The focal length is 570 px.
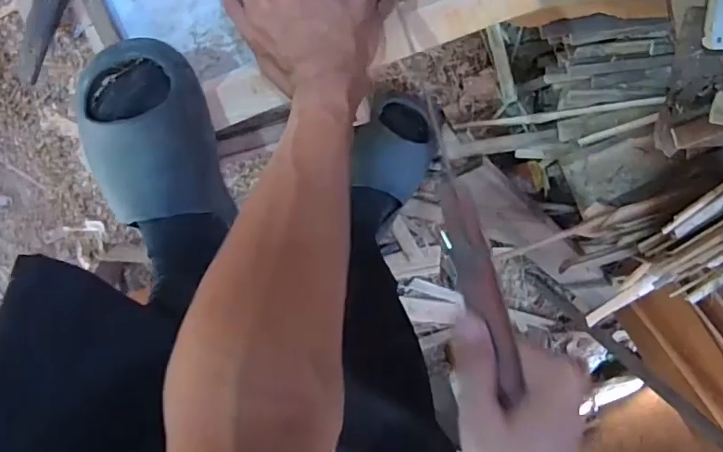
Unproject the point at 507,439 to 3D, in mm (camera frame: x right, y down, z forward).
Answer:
(71, 108, 264)

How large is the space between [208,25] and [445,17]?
7.50 inches

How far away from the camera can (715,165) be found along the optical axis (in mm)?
740

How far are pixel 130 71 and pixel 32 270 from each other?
0.542ft

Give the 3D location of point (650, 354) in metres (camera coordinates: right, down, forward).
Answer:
(0.565, 0.274, 1.013)

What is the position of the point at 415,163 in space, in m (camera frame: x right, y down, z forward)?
(0.076, -0.086, 0.791)

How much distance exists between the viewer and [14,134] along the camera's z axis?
0.709m

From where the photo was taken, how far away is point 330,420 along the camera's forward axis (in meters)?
0.227

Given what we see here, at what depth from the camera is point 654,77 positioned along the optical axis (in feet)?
2.069

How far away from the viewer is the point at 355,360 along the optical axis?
67.3 centimetres

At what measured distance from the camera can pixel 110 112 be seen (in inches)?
15.09

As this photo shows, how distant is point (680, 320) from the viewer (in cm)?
98.1

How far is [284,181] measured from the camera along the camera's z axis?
11.31 inches

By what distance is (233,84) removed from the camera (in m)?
0.418
